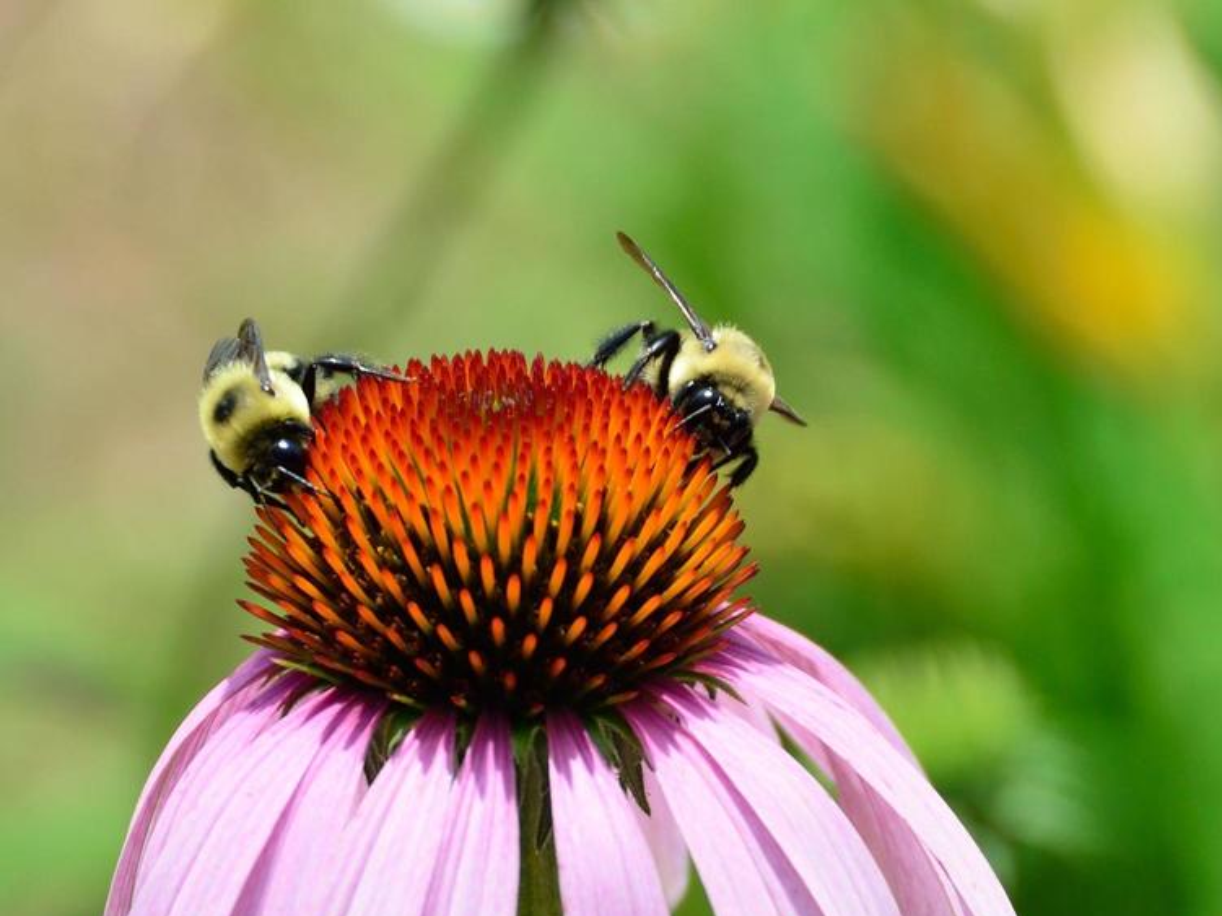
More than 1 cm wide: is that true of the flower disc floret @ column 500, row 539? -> yes
